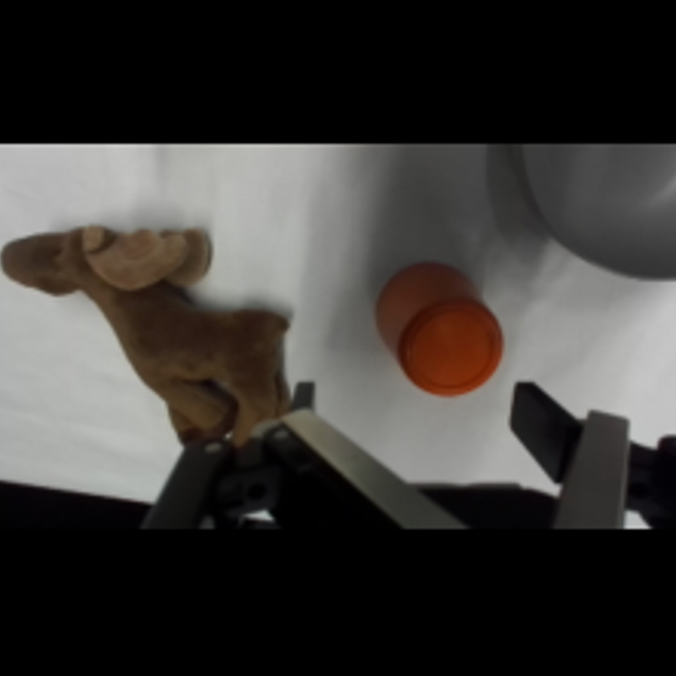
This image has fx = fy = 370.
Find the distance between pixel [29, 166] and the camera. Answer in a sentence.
The estimated depth of pixel [29, 166] from the camera is 10 in.
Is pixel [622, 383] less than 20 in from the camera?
Yes.
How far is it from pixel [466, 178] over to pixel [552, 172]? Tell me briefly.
The distance of pixel [466, 178] from pixel [552, 172] is about 2 in.
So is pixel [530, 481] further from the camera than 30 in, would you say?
No.
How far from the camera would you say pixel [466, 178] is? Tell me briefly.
From the lens, pixel [466, 178] is about 10 in away.
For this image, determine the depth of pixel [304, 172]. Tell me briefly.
The scene depth at pixel [304, 172] is 10 in.
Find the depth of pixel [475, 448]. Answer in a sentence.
From where the picture was taken, pixel [475, 448] is about 12 in away.
